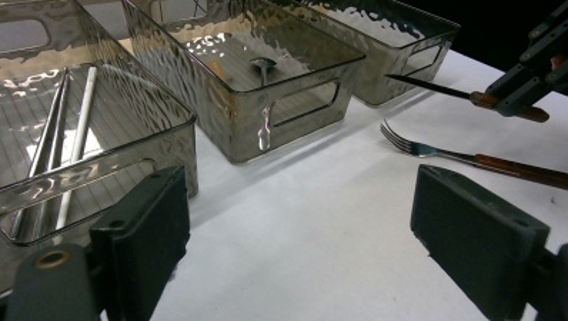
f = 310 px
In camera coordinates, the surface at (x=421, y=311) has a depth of 0.205 m.
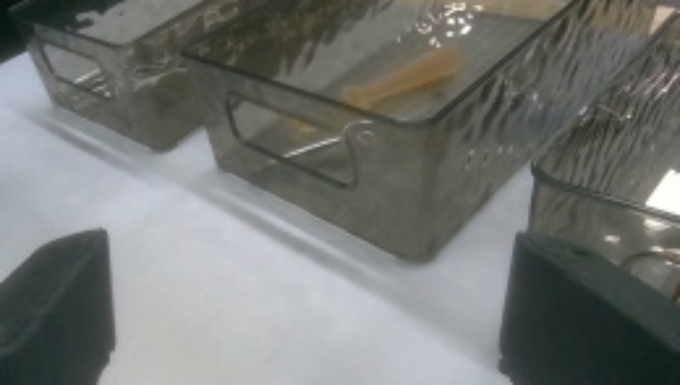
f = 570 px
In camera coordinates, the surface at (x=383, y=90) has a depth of 0.370 m.
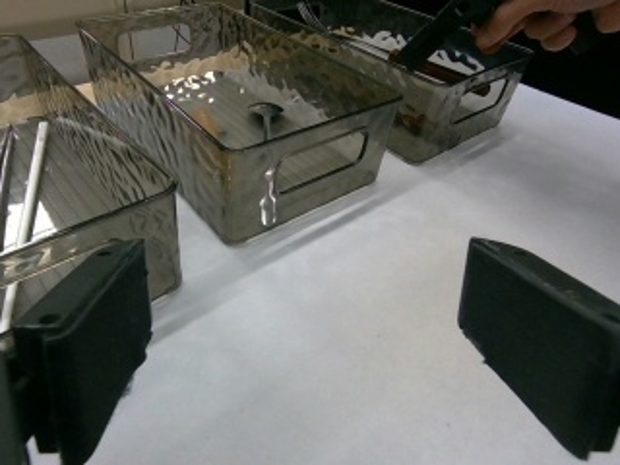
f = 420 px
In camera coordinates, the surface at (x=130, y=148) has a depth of 0.232 m.
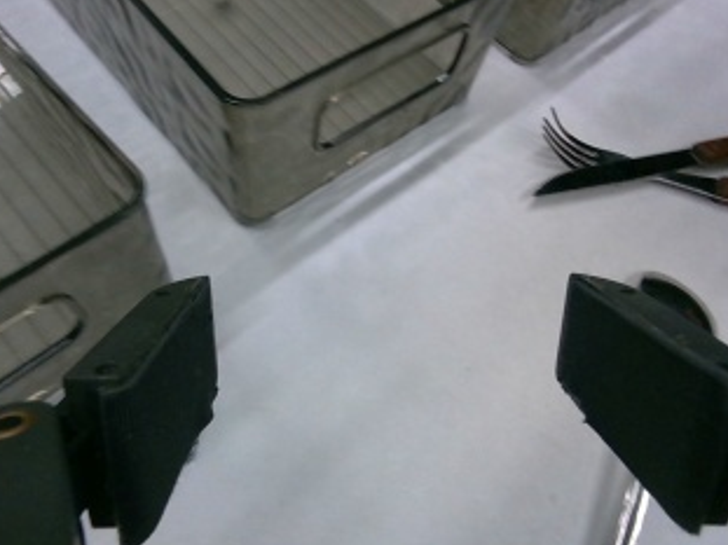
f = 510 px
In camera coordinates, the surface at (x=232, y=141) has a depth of 0.175 m.
